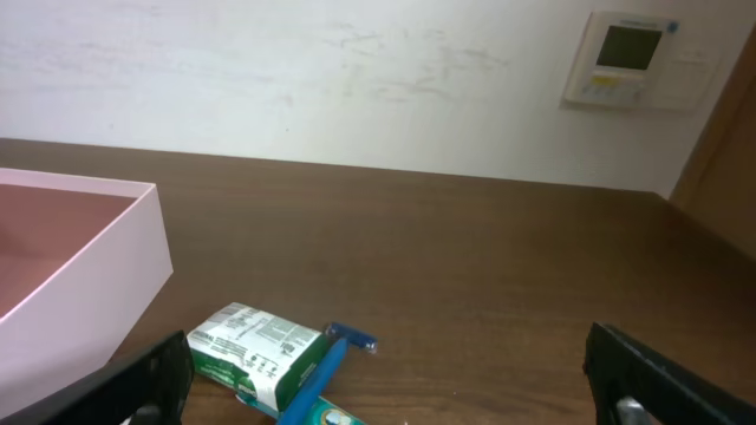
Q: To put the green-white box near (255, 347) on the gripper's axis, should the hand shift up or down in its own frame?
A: down
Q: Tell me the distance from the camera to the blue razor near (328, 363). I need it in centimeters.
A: 26.0 centimeters
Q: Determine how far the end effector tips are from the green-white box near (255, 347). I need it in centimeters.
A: 18.3 centimeters
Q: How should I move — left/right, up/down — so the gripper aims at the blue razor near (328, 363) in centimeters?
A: 3.2 centimeters left and 13.1 centimeters down
